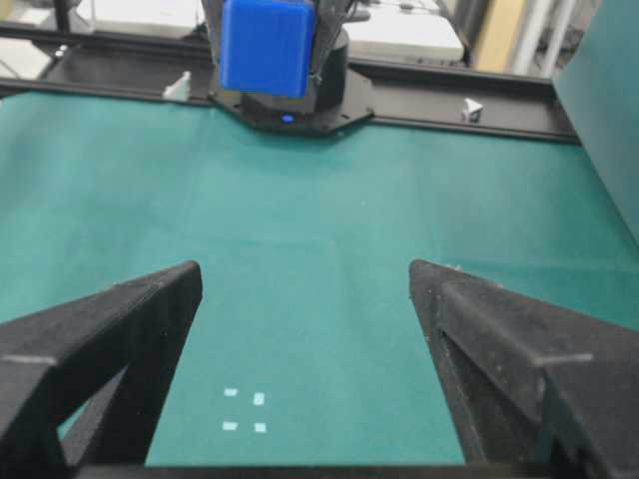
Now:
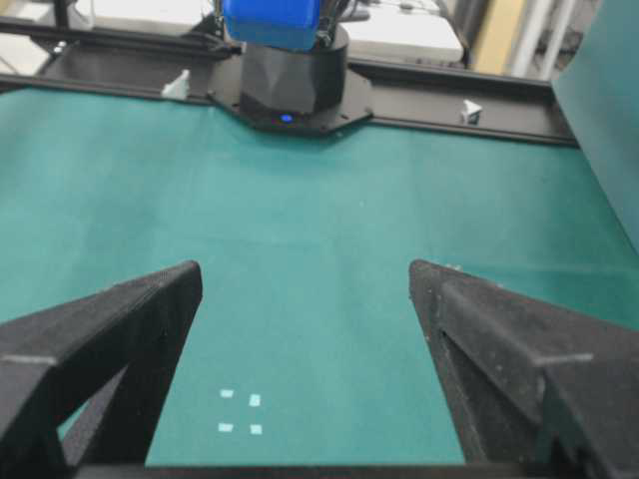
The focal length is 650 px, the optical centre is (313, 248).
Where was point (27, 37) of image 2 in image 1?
[28, 41]
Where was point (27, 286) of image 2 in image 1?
[29, 288]
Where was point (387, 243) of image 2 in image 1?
[389, 242]
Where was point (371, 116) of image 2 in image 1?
[372, 115]
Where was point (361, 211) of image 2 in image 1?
[363, 210]
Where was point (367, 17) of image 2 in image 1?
[368, 17]
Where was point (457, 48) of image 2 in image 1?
[458, 47]
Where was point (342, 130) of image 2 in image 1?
[343, 129]
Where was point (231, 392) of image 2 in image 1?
[234, 391]
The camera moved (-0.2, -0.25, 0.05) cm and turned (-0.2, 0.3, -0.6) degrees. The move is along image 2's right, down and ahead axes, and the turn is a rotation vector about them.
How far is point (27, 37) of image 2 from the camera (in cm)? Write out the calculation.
Match in image 1: (28, 41)
Lens distortion: small
Without the rotation = (28, 41) rotated by (0.2, -0.3, 0.6) degrees = (26, 35)
Shift in y = 35 - 37 = -2 px, too small to triangulate
Depth ~ 80.4 cm
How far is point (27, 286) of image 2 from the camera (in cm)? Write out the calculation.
Match in image 1: (29, 288)
Lens distortion: small
Without the rotation = (29, 288) rotated by (0.2, -0.3, 0.6) degrees = (25, 283)
Shift in y = 283 - 286 = -3 px, too small to triangulate
Depth ~ 49.5 cm
